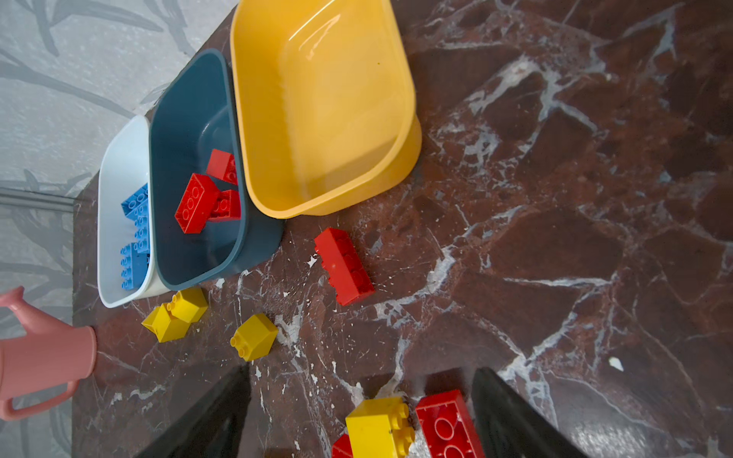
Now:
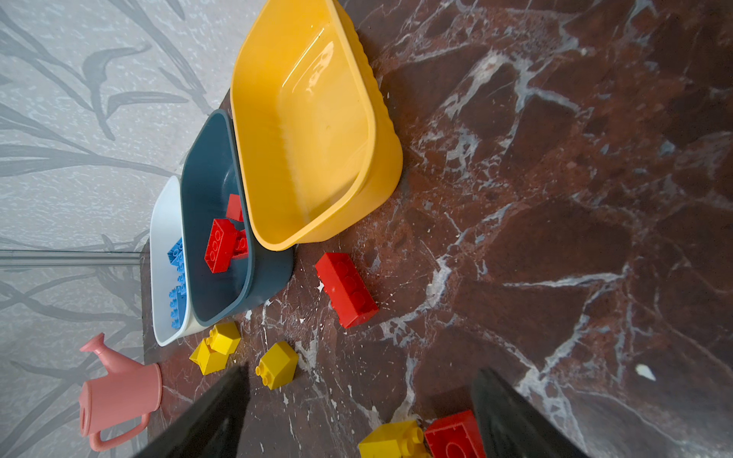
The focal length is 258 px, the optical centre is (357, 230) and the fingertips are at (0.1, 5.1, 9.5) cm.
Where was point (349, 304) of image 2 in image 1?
[350, 283]
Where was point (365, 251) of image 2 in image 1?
[367, 231]
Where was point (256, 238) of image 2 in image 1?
[253, 202]
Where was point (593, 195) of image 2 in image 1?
[596, 209]
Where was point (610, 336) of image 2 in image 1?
[592, 332]
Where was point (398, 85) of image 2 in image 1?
[423, 69]
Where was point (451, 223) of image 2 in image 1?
[461, 216]
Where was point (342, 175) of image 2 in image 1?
[348, 151]
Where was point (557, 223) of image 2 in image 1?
[561, 229]
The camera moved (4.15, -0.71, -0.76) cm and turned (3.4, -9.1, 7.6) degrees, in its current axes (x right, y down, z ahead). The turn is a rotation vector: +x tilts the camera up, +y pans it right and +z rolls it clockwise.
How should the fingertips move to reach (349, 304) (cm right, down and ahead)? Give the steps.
Same point in image 1: (350, 283)
Lens distortion: small
Corrected for the turn = (350, 283) rotated by (-3.4, 9.1, -7.6) degrees = (400, 298)
Shift in x = 400 - 349 = 51 px
Pixels from centre = 400 - 357 = 43 px
Depth = (focal length · move right - pixels from centre · move ahead) / shift = (258 · 4.15 - 43 · (-0.76)) / 51 = (1070.7 - (-32.68)) / 51 = 1103.38 / 51 = 21.6 cm
Right of the camera ≈ -0.7 cm
Down from the camera ≈ 5.8 cm
From the fingertips = (right, down, depth) - fingertips = (-0.7, 5.8, 21.6) - (0.1, 5.1, 9.5) = (-0.8, 0.7, 12.1) cm
Is that point where the fingertips would close? no
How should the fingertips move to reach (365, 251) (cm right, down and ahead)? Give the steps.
Same point in image 1: (367, 231)
Lens distortion: small
Corrected for the turn = (367, 231) rotated by (-3.4, 9.1, -7.6) degrees = (410, 242)
Shift in x = 410 - 365 = 45 px
Pixels from centre = 410 - 357 = 53 px
Depth = (focal length · move right - pixels from centre · move ahead) / shift = (258 · 4.15 - 53 · (-0.76)) / 45 = (1070.7 - (-40.28)) / 45 = 1110.98 / 45 = 24.7 cm
Right of the camera ≈ 0.8 cm
Down from the camera ≈ 1.8 cm
From the fingertips = (right, down, depth) - fingertips = (0.8, 1.8, 24.7) - (0.1, 5.1, 9.5) = (0.7, -3.3, 15.2) cm
Is that point where the fingertips would close? no
